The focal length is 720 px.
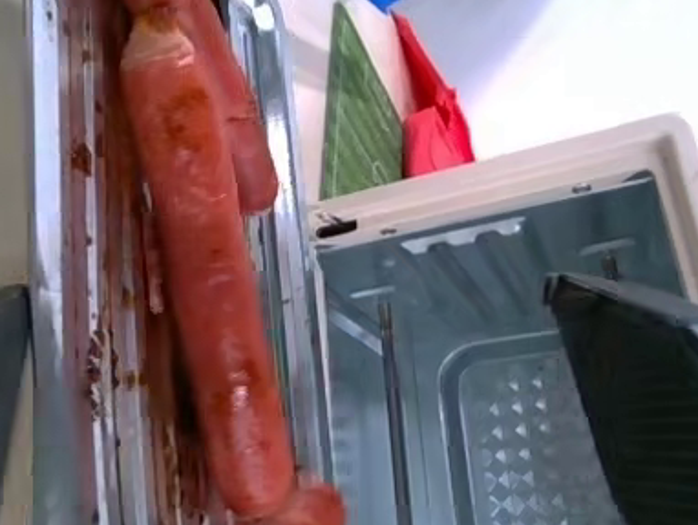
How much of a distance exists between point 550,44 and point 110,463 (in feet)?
3.002

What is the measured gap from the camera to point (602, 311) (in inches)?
3.55

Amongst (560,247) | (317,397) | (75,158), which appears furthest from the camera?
(560,247)

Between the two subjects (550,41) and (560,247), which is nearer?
(560,247)

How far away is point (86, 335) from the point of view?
0.104 metres

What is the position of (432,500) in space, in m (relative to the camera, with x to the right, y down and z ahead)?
(0.045, 0.131, 0.409)

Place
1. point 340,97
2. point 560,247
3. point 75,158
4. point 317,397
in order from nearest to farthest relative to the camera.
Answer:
point 75,158, point 317,397, point 560,247, point 340,97

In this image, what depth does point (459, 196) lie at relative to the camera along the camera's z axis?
1.114 ft

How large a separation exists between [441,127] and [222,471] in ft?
1.905

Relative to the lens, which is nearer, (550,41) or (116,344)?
(116,344)

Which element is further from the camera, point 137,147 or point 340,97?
point 340,97

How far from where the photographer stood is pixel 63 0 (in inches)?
4.41

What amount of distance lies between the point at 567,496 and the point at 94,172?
0.347 metres

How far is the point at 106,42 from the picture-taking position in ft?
0.405

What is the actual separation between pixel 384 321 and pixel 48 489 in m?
0.340

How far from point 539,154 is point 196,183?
237mm

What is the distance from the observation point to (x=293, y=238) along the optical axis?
0.705 ft

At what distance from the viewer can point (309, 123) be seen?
17.69 inches

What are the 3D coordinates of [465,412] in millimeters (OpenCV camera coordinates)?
(64, 84, 419)

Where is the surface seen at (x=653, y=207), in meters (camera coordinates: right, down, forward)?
(0.125, -0.023, 0.314)

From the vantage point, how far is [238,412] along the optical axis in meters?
0.125

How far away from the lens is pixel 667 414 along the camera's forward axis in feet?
0.255

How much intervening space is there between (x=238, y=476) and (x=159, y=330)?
0.096 ft
